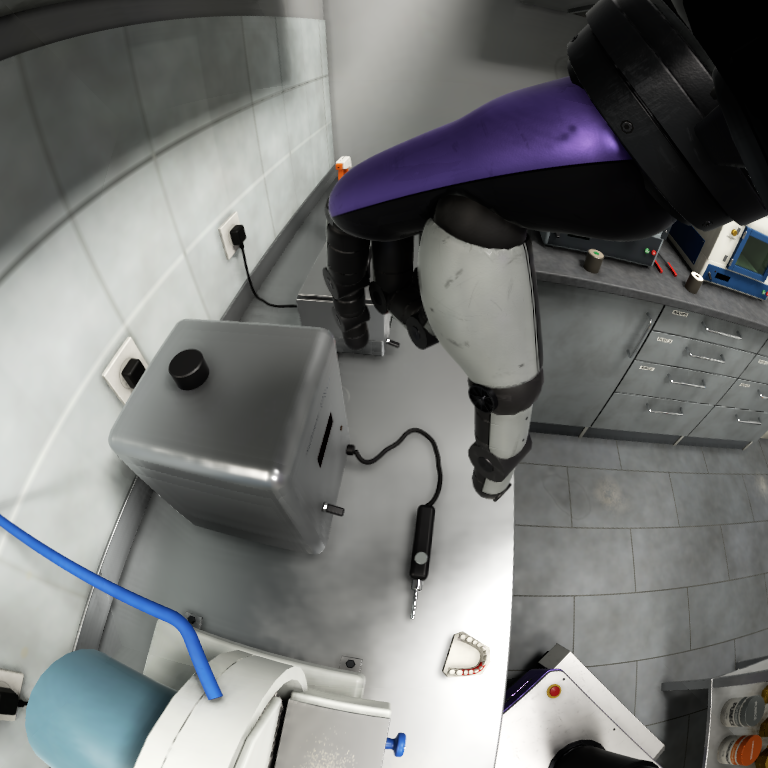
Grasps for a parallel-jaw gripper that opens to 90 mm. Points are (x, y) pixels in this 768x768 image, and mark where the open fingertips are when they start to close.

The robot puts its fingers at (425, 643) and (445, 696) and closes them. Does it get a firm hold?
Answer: No

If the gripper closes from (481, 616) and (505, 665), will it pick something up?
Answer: No

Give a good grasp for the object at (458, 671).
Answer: [[442, 643], [496, 662]]

